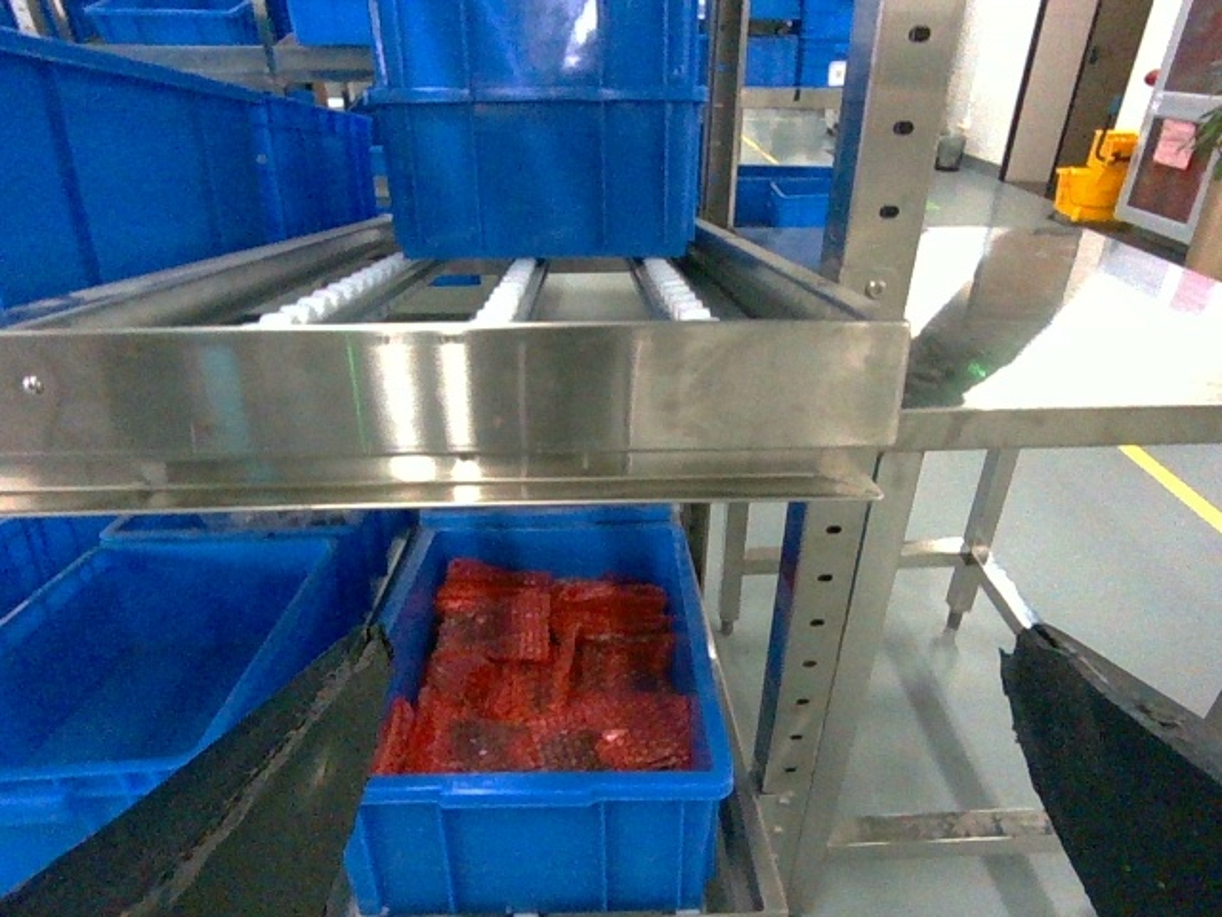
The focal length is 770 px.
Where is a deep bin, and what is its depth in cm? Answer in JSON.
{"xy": [125, 612], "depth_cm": 102.4}
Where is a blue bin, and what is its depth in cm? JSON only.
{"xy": [541, 128], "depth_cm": 78.2}
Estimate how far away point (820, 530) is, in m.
0.607
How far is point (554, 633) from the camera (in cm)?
93.1
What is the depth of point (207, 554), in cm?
100.7
